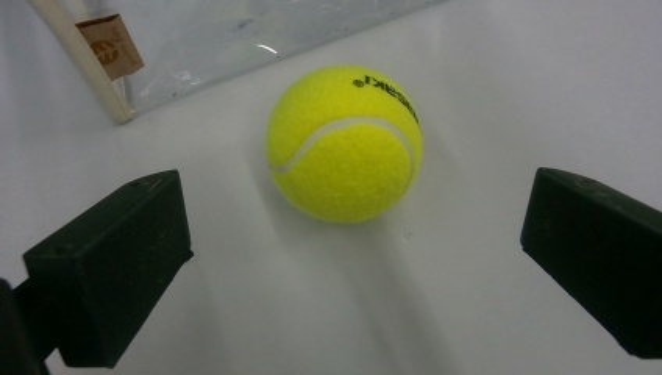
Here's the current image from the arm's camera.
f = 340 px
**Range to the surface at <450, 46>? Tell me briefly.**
About 20.9 cm from the camera.

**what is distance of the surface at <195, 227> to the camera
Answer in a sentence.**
I'd say 16.7 cm.

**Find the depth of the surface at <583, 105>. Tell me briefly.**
Looks like 19.6 cm.

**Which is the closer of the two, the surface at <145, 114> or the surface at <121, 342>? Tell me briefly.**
Going with the surface at <121, 342>.

